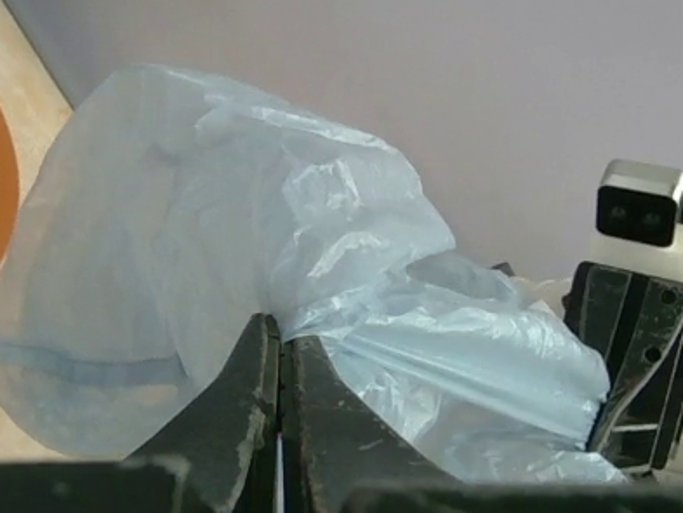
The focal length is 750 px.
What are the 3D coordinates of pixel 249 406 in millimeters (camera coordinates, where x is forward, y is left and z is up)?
(96, 12, -19)

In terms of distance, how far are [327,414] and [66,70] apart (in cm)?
91.0

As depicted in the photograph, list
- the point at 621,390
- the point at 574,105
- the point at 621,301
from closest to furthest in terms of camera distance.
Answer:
the point at 621,390 < the point at 621,301 < the point at 574,105

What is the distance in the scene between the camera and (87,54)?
3.013ft

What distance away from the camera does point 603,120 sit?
793mm

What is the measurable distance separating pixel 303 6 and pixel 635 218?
52.1 centimetres

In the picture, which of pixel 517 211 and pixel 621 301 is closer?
pixel 621 301

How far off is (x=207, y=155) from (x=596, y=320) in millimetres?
301

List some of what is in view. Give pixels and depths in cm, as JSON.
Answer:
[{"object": "trash bag", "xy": [226, 232], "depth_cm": 16.5}]

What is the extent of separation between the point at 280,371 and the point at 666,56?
2.452ft

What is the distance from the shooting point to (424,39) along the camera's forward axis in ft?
2.65

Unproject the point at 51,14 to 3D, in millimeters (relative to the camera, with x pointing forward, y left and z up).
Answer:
(909, 367, 305)

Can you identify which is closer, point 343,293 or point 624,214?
point 343,293

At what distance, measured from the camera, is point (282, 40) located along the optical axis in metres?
0.85

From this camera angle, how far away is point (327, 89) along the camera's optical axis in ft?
2.81

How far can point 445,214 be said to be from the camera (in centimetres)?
87.7

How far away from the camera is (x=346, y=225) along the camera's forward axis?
0.16 m

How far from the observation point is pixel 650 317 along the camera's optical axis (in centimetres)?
40.9
